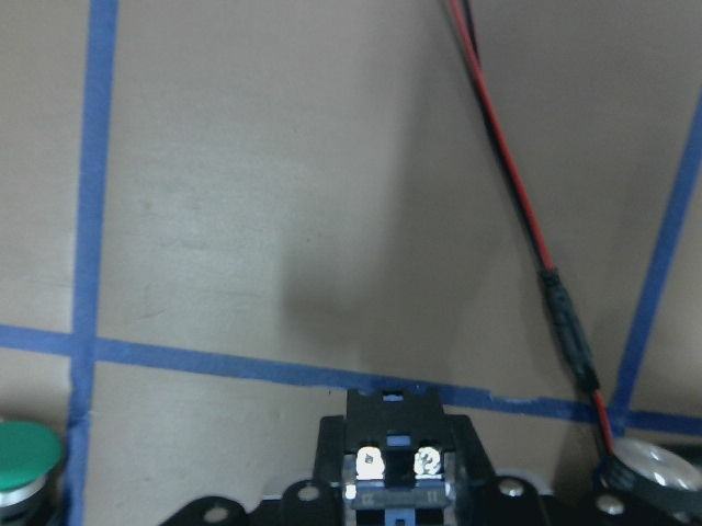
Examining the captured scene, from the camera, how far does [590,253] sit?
0.729 feet

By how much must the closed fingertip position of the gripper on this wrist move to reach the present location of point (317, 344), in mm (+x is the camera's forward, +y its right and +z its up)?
(60, -28, 23)

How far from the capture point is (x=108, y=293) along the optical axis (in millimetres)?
209

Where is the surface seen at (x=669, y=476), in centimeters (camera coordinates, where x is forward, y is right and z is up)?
(16.7, 10.4, -7.0)

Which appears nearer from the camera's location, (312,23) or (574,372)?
(312,23)

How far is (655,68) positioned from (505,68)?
0.064 metres

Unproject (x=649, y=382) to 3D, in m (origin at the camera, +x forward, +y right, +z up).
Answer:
(0.237, 0.138, -0.055)

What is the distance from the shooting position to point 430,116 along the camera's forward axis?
205 millimetres

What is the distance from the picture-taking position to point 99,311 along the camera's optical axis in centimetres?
21.0

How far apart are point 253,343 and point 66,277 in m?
0.080

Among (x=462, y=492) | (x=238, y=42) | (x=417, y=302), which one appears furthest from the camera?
(x=417, y=302)

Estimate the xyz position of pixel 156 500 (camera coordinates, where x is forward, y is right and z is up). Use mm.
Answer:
(229, -89, -106)

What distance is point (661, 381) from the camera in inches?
9.34

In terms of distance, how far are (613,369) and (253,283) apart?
168mm

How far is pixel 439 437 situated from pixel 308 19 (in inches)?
6.18

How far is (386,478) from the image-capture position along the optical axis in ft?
0.444

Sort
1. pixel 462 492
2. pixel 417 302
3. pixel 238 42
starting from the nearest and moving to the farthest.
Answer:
pixel 462 492
pixel 238 42
pixel 417 302

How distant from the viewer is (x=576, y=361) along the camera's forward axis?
0.732 ft

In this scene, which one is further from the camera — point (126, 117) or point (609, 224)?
point (609, 224)

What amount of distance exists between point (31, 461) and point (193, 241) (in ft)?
0.346

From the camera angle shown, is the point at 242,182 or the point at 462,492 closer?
the point at 462,492

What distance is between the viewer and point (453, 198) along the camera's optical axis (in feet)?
0.698

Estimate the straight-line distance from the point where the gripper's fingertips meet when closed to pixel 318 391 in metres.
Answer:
0.070

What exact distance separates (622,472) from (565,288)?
7.7 cm

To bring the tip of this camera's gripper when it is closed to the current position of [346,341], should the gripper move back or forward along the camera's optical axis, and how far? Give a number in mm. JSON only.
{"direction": "forward", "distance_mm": 61}

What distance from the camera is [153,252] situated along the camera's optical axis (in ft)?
0.680

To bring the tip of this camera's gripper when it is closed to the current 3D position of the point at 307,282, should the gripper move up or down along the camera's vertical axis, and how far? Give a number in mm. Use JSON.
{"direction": "up", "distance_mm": 50}
